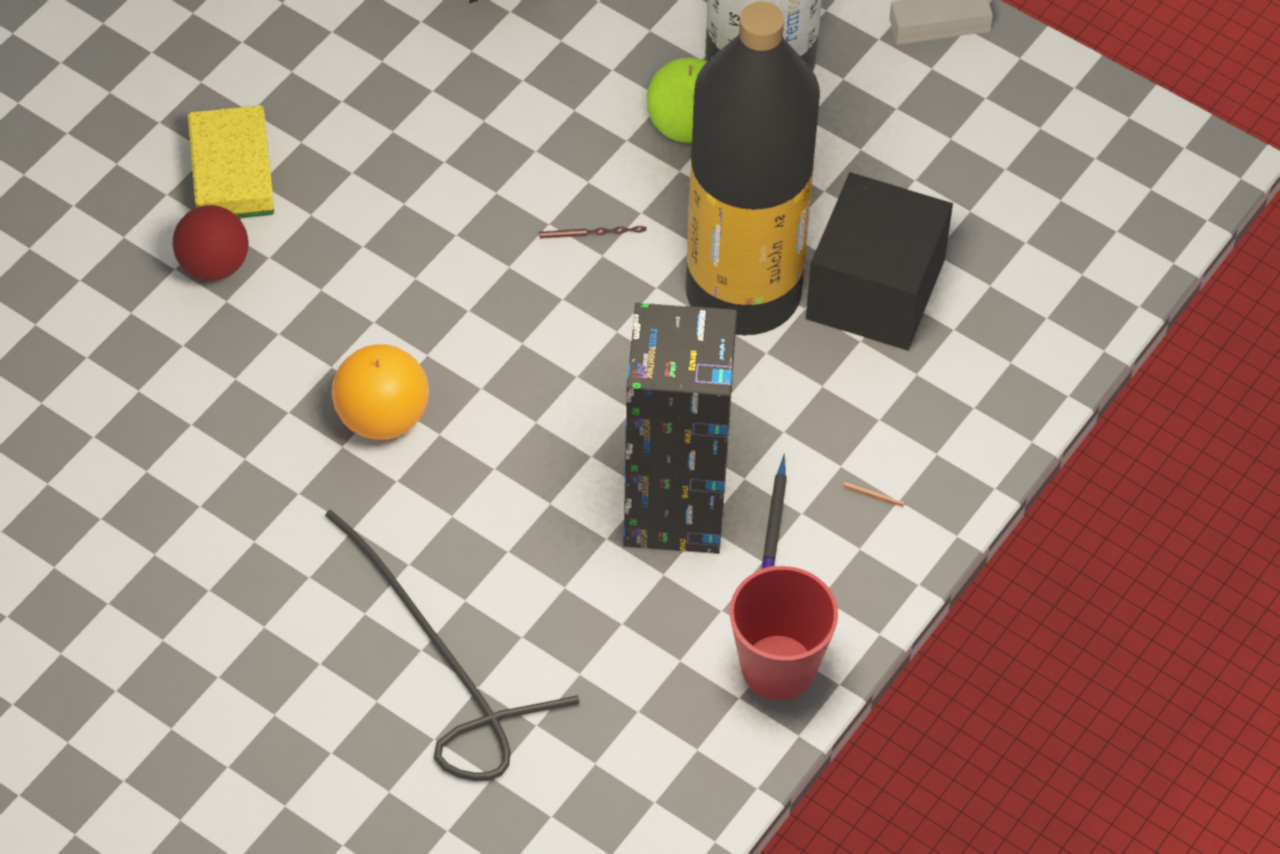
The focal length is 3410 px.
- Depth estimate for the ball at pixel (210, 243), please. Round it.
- 2.5 metres
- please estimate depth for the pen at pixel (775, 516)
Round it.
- 2.4 metres
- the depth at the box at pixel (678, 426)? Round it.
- 2.3 metres
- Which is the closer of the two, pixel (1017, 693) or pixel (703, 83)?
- Pixel (703, 83)
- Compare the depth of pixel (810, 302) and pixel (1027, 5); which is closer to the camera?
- Pixel (810, 302)
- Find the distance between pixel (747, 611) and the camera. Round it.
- 2.4 metres
